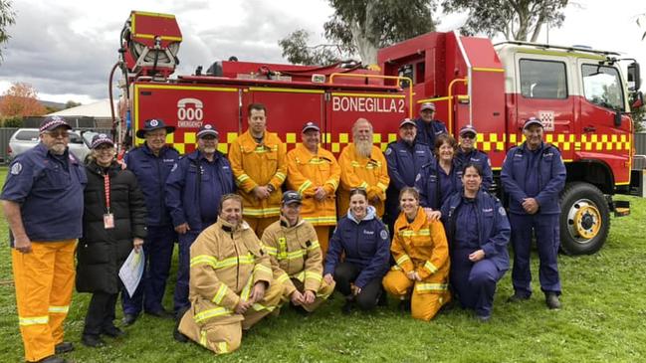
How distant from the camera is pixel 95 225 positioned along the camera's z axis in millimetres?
4020

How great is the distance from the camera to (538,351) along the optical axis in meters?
3.92

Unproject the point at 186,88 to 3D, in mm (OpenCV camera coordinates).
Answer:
(-1355, -930, 5199)

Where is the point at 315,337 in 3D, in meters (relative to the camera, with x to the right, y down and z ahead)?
(-0.06, 1.27, 4.26)

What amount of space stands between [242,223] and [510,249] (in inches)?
190

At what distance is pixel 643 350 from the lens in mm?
3908

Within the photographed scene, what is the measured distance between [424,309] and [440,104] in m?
2.97

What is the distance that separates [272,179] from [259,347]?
1.65 metres

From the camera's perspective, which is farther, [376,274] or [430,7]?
[430,7]

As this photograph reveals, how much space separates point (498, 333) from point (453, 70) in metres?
3.58

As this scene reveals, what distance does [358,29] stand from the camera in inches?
935

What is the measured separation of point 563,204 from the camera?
22.3 ft

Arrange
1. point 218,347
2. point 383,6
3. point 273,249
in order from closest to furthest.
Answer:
point 218,347, point 273,249, point 383,6

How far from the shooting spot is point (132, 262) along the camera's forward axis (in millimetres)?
4250

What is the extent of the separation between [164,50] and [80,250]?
266 cm

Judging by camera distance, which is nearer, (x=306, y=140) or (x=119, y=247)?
(x=119, y=247)

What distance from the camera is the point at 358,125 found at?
535cm

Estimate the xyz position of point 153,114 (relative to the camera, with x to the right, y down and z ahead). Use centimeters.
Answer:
(-164, -65, 508)

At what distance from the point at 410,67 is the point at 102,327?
5.24 metres

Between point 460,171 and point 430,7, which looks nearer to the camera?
point 460,171

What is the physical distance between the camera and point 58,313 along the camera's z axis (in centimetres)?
394

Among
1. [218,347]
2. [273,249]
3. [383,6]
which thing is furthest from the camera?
[383,6]

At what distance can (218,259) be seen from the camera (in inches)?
162
